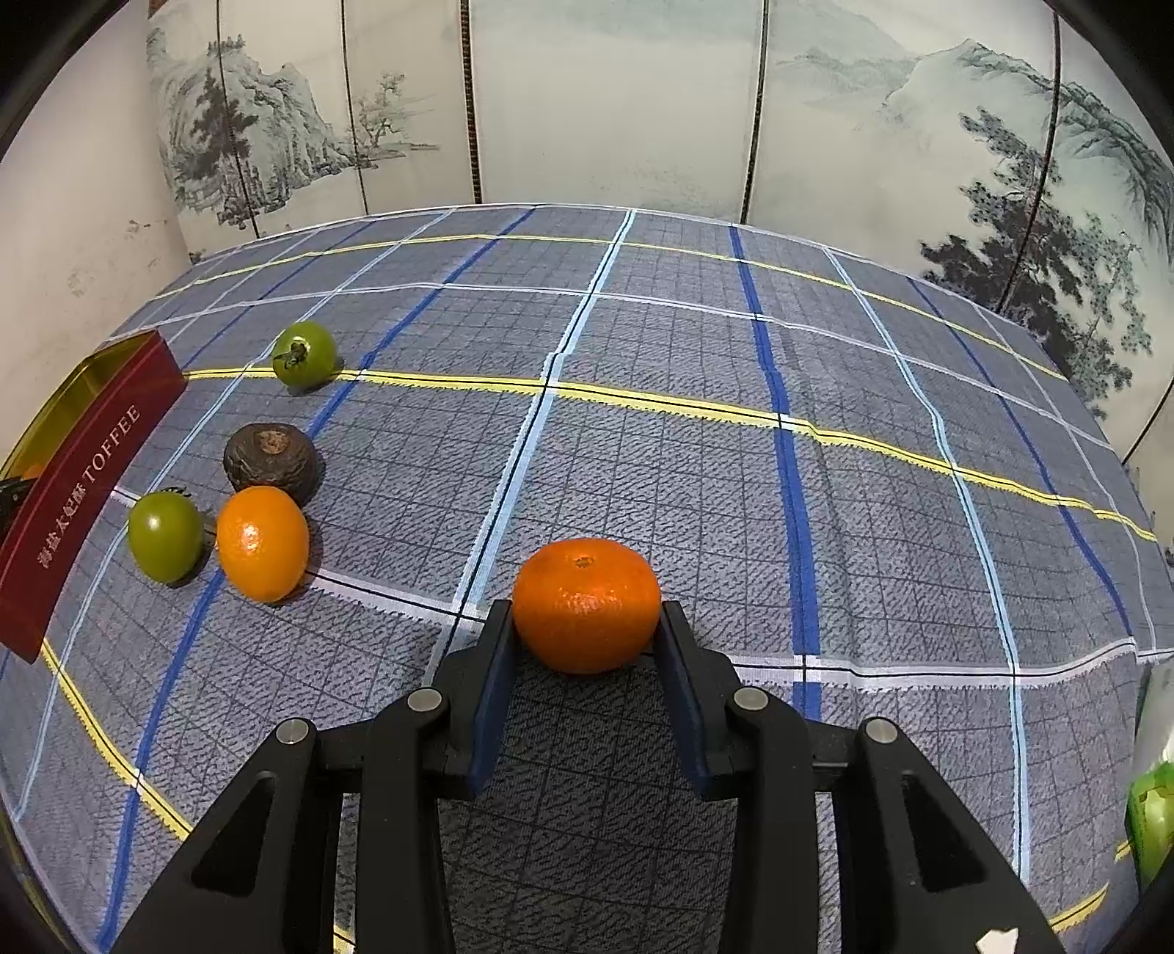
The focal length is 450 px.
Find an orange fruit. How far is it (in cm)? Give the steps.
Position in the image: (585, 597)
Opposite edges: (512, 606), (660, 606)
Size in pixels = 660 - 512 = 148 px
Real size ≈ 3.6 cm
Distance = focal length · real size / size in pixels = 450 · 3.6 / 148 = 10.9 cm
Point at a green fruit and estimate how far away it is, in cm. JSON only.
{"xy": [303, 352], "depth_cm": 18.6}
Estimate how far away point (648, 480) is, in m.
0.164
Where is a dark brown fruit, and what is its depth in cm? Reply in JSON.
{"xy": [271, 455], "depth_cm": 14.2}
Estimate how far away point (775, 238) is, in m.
0.375
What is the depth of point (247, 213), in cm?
94.4
